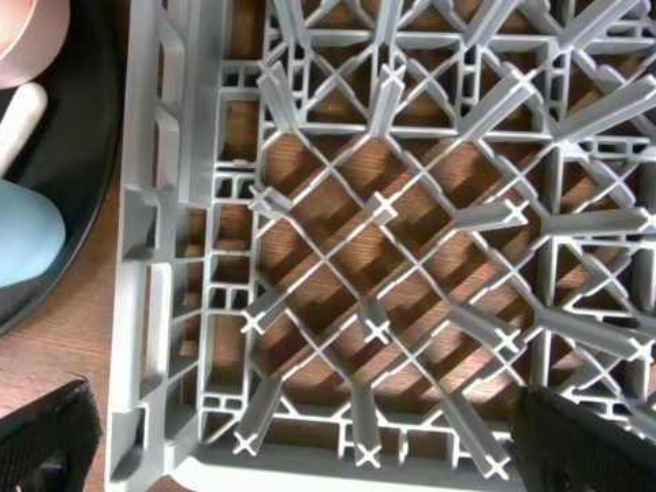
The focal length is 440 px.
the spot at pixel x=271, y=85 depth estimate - 7.7 inches
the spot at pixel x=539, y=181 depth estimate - 10.6 inches
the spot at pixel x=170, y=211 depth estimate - 8.4 inches
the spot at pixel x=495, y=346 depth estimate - 7.4 inches
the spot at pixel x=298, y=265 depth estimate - 11.1 inches
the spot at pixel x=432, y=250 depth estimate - 10.1 inches
